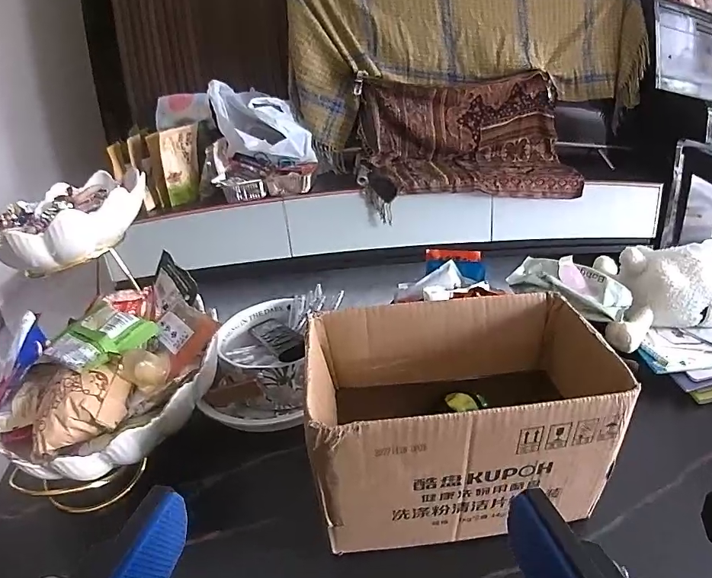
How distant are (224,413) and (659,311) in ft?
1.838

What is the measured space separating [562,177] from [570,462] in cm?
134.5

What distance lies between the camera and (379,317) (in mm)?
409

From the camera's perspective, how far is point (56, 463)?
31.5cm

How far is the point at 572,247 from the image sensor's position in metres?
1.509

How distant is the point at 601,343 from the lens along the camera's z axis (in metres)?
0.337

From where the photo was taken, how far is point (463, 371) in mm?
419

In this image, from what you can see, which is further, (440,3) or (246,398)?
(440,3)

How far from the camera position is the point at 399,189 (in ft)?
4.608

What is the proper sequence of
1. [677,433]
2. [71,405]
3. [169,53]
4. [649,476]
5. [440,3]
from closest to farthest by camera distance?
[71,405], [649,476], [677,433], [440,3], [169,53]

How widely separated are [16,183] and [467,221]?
8.468 ft

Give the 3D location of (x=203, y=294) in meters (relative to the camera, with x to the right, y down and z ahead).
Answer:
(-0.524, 0.009, 1.573)

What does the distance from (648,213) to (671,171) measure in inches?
7.41

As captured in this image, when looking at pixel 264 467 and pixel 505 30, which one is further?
pixel 505 30

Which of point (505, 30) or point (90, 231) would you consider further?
point (505, 30)

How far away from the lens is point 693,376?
46.7 cm

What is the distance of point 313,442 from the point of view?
0.283 meters

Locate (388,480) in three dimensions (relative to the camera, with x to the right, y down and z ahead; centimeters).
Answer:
(2.3, 12.8, 29.9)

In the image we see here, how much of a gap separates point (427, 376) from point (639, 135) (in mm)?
1625

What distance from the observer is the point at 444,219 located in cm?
146.7

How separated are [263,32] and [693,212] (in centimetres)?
205.1

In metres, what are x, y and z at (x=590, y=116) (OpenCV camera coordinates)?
(0.871, -0.684, 1.540)

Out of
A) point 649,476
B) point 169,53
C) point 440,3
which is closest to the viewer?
point 649,476
